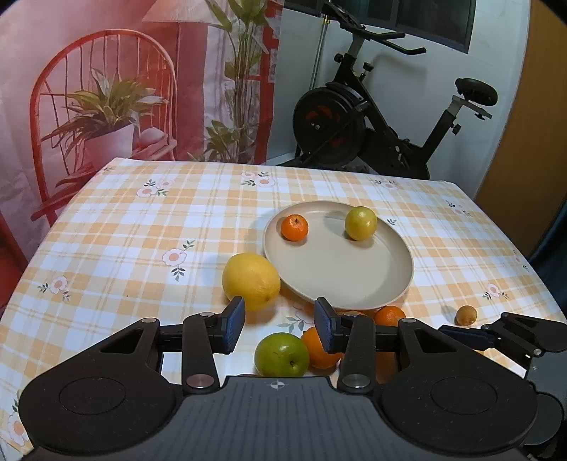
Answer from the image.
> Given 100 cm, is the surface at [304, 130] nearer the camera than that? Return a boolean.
False
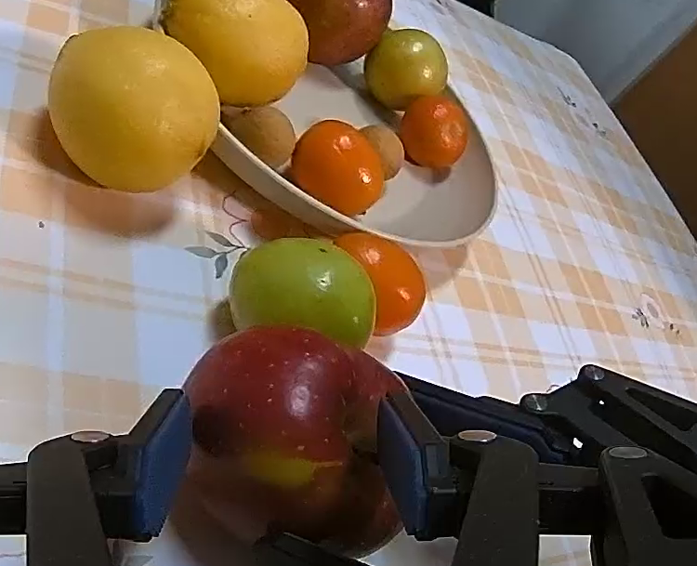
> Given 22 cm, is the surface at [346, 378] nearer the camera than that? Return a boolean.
True
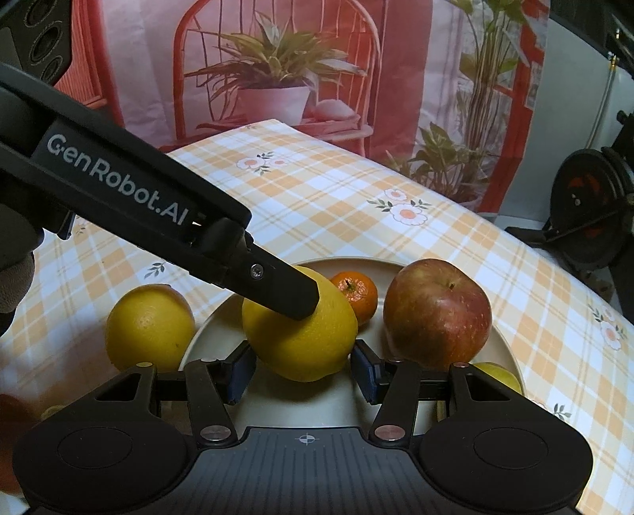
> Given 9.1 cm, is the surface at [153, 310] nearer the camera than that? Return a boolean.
False
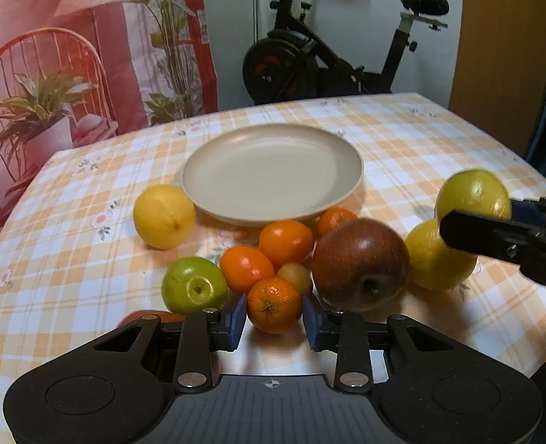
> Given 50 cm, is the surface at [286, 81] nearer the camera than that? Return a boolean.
False
